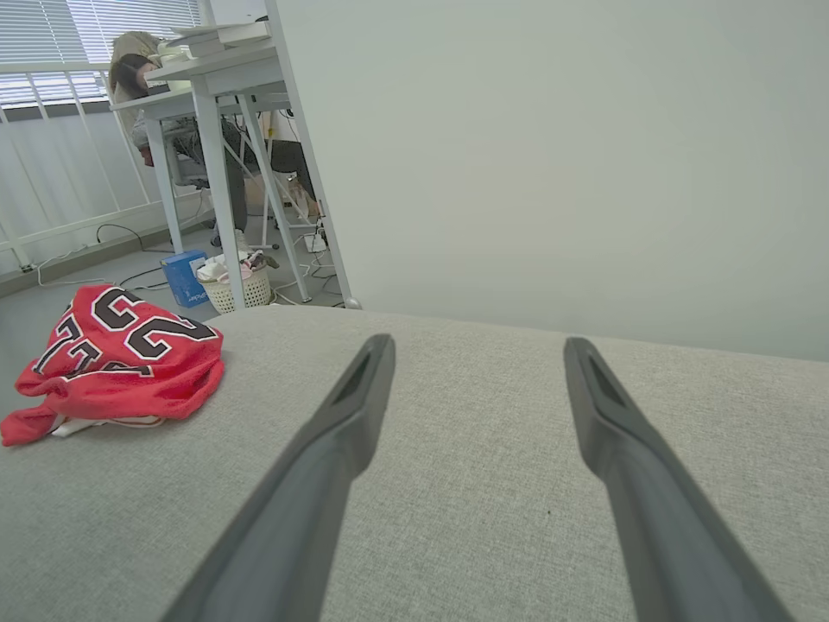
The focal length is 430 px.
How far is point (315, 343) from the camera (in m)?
0.480
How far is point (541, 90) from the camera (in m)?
0.548
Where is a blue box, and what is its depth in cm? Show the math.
Location: (183, 269)
Opposite edges: (181, 253), (198, 303)
Size in the image = sqrt((198 - 181)^2 + (303 - 253)^2) = 53 px
True size ≈ 20.9 cm
Distance = focal length * true size / size in the image = 430 * 20.9 / 53 = 169.6 cm
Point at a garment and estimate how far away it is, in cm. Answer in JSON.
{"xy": [129, 364], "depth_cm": 39.3}
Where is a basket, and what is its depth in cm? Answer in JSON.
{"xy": [256, 283], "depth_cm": 154.4}
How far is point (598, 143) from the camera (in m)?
0.545
